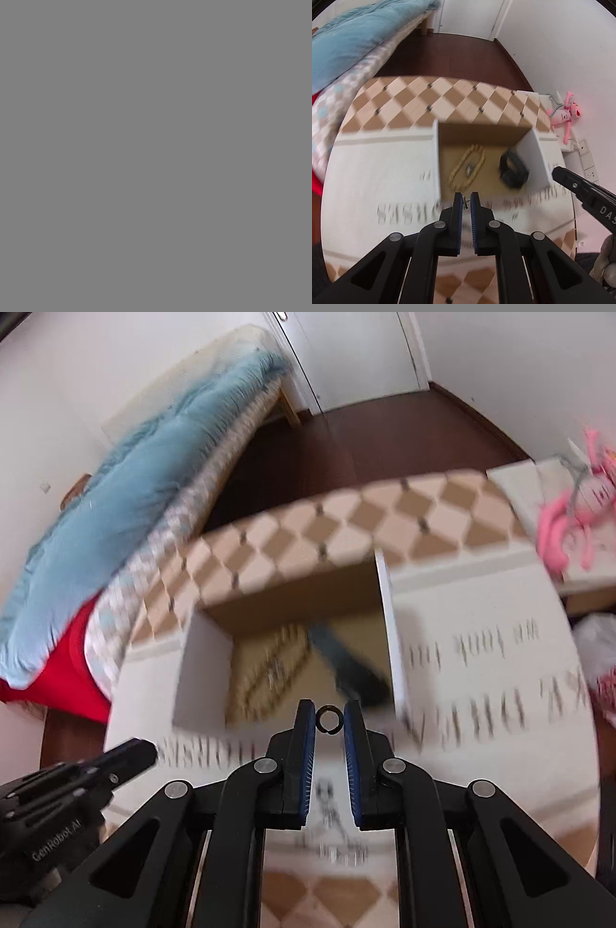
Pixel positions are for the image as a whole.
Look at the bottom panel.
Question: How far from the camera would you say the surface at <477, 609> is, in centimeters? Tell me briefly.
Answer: The depth of the surface at <477, 609> is 22.8 cm.

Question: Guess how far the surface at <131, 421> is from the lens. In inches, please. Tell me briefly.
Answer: The camera is separated from the surface at <131, 421> by 62.8 in.

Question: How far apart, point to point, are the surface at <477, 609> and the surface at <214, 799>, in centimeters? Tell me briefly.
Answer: Measured point to point, the surface at <477, 609> and the surface at <214, 799> are 24.7 cm apart.

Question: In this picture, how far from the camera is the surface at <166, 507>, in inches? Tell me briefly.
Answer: In camera coordinates, the surface at <166, 507> has a depth of 24.2 in.

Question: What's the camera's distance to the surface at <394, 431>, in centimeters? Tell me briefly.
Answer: The surface at <394, 431> appears at a camera distance of 131.0 cm.

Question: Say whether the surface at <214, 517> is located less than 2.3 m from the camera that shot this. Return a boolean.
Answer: true

